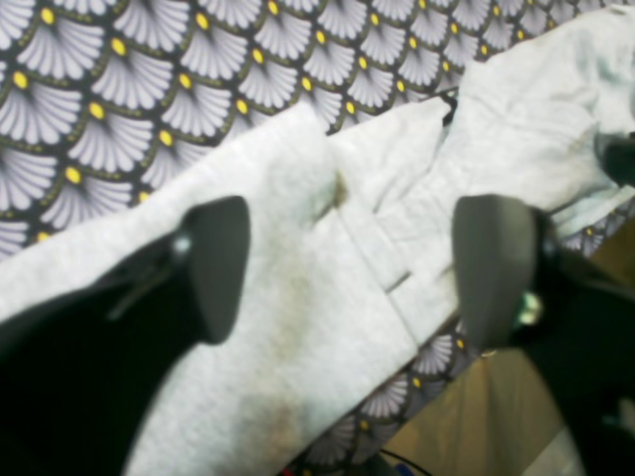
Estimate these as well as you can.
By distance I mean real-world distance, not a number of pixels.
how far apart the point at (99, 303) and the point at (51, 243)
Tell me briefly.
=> Around 7.8 cm, point to point.
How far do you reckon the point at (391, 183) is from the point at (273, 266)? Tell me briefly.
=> I'd say 7.3 cm.
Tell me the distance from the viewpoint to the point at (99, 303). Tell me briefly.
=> 6.6 cm, roughly.
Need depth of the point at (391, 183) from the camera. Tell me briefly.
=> I'd say 18.1 cm.
